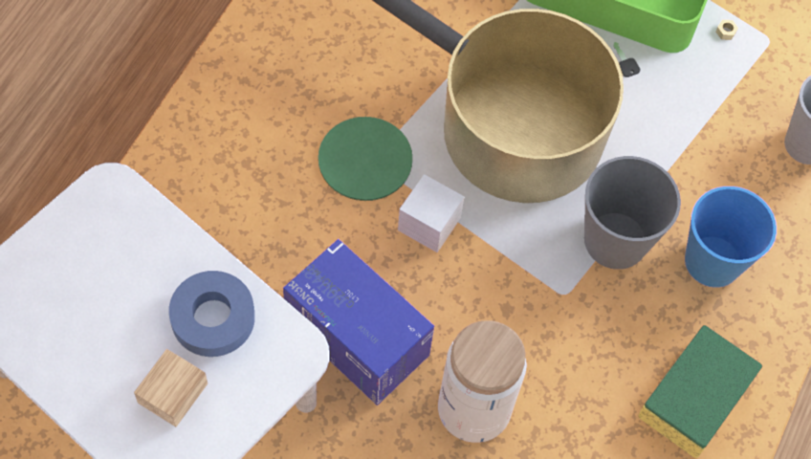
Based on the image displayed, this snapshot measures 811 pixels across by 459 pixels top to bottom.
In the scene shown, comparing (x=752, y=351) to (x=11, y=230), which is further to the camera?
(x=11, y=230)

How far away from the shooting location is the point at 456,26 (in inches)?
59.42

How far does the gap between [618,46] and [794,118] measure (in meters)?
0.203

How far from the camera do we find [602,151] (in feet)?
4.596

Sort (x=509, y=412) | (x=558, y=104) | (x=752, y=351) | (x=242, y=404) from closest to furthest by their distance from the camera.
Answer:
(x=242, y=404), (x=509, y=412), (x=752, y=351), (x=558, y=104)

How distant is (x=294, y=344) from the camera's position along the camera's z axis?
3.907ft

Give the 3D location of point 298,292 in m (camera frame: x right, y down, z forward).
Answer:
(-0.096, 0.056, 1.284)

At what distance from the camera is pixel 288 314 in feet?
3.947

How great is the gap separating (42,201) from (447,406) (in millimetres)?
565

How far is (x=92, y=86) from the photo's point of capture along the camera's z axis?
1558 millimetres

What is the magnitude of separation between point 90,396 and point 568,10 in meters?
0.665

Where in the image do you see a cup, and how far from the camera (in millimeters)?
(627, 209), 1405 millimeters

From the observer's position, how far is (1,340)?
118.1cm

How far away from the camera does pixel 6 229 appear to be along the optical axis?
1.513 metres

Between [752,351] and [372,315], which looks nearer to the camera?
[372,315]

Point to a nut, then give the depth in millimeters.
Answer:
(724, 33), 1508 millimeters

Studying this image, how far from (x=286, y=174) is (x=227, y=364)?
294 mm

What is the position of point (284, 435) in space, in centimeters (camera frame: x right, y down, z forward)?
(-11.1, 18.8, 130.1)

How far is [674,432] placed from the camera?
50.95 inches
